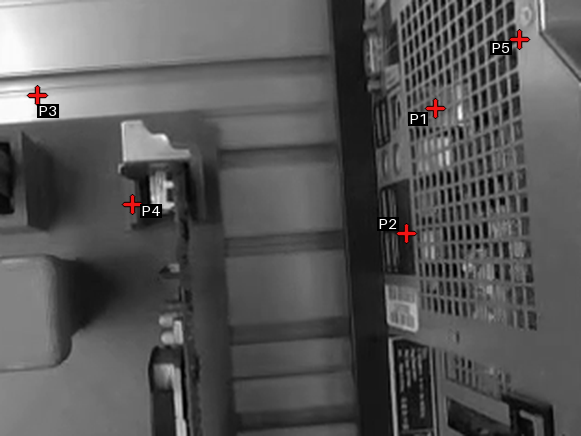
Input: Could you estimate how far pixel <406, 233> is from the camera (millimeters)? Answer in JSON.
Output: {"estimate_mm": 294}
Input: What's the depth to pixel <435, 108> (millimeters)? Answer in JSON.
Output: {"estimate_mm": 260}
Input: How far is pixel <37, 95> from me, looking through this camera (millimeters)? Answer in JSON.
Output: {"estimate_mm": 320}
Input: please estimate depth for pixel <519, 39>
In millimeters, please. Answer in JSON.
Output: {"estimate_mm": 200}
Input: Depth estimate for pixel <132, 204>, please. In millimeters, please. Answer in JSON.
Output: {"estimate_mm": 299}
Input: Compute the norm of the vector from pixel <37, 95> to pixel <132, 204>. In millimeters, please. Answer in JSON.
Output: {"estimate_mm": 72}
